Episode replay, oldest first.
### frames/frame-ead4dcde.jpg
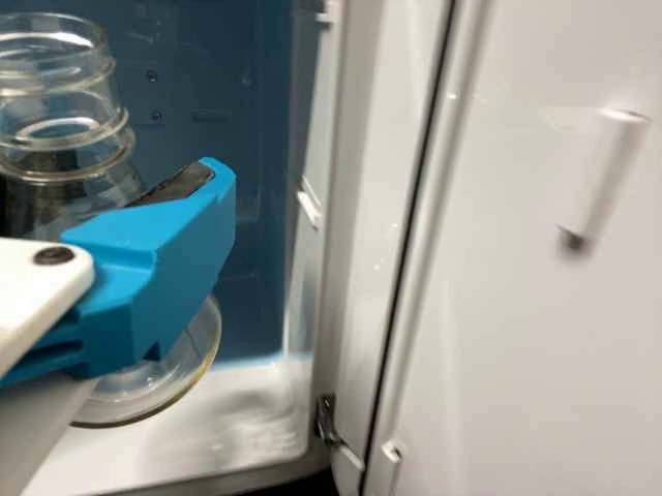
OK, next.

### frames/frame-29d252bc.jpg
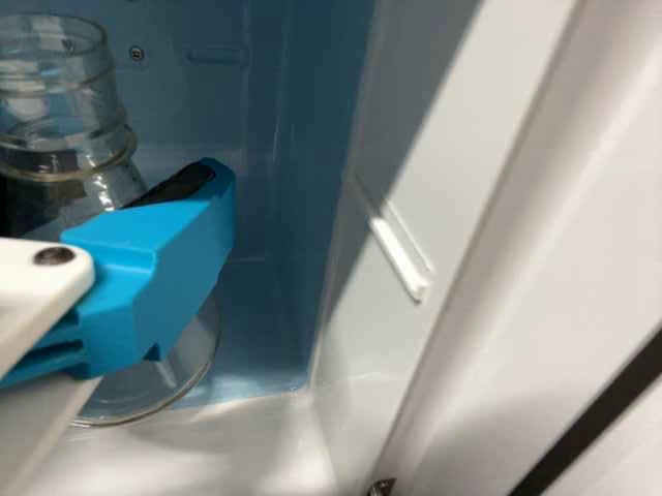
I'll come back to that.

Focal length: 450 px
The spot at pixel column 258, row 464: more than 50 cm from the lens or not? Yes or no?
no
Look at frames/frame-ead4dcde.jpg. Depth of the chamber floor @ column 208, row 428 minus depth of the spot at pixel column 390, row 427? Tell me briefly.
Something like 6.5 cm.
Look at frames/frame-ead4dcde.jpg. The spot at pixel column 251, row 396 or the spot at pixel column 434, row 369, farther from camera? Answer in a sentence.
It's the spot at pixel column 251, row 396.
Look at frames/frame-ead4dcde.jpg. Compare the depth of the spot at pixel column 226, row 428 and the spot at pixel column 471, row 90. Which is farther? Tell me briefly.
The spot at pixel column 226, row 428, I'd say.
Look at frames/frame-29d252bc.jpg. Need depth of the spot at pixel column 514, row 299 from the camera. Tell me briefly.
Roughly 11.6 cm.
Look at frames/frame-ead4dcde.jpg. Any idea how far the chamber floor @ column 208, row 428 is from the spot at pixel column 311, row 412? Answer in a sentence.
My estimate is 7.0 cm.
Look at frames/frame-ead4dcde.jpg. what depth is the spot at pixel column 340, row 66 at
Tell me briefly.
17.8 cm from the camera.
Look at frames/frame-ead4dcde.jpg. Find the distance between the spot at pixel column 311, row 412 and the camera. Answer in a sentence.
It's 25.7 cm away.
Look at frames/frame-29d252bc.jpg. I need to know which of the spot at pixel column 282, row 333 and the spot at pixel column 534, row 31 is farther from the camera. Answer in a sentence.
The spot at pixel column 282, row 333, it's more distant.
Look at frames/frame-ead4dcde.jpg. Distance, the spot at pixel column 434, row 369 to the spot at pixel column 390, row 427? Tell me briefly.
About 4.8 cm apart.
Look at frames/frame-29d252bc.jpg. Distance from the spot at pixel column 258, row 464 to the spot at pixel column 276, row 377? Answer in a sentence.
It comes to 4.4 cm.
